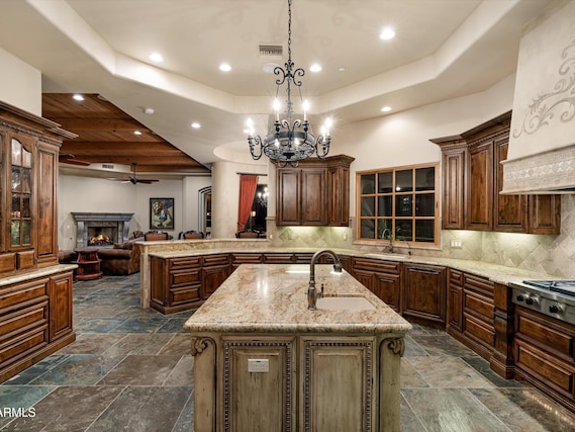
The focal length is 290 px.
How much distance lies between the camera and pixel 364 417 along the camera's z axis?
163cm

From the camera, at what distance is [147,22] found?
281 cm

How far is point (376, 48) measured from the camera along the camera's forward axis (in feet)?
10.7

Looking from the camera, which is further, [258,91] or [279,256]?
[279,256]

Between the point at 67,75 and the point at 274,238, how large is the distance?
384 cm

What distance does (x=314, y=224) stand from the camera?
523cm

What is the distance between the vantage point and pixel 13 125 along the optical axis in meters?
2.73

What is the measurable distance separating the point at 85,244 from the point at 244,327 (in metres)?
11.0

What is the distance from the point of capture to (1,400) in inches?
90.9

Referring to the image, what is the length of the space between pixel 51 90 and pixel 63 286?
97.5 inches

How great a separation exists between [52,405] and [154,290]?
2.41m

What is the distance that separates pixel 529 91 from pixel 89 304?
6.42 metres

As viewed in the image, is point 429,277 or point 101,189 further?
point 101,189

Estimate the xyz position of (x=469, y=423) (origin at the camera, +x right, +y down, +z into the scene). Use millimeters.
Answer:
(1310, 1491, 2070)

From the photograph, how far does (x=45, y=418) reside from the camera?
2.10 metres

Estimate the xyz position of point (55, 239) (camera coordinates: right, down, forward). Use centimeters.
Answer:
(-266, 27, 329)

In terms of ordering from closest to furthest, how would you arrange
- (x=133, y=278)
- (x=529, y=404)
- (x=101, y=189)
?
1. (x=529, y=404)
2. (x=133, y=278)
3. (x=101, y=189)

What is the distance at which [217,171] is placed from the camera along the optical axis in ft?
27.0

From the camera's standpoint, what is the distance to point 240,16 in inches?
108

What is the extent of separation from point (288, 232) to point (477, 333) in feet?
11.0

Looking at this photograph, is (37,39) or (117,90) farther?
(117,90)

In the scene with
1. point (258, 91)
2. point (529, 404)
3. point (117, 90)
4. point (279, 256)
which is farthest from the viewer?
point (279, 256)

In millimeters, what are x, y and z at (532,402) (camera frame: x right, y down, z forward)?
(1965, 1494, 2311)
